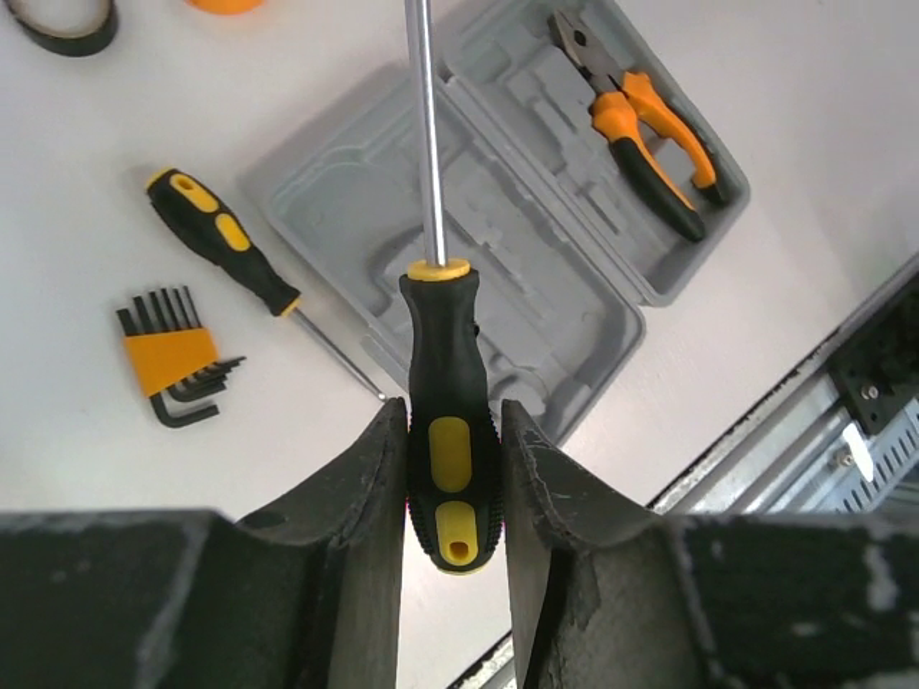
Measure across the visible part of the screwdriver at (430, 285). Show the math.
True size ≈ 1.7 cm
Endpoints: (401, 287), (477, 284)
Size in the image = √((477 - 401)² + (287 - 284)²) = 76 px
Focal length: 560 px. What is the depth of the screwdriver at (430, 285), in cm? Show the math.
Depth = focal length · true size / size in the image = 560 · 1.7 / 76 = 12.5 cm
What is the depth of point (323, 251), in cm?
28.8
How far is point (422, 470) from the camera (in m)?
0.132
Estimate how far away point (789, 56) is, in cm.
42.1
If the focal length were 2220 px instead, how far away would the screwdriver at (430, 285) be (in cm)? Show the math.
Depth = focal length · true size / size in the image = 2220 · 1.7 / 76 = 49.7 cm
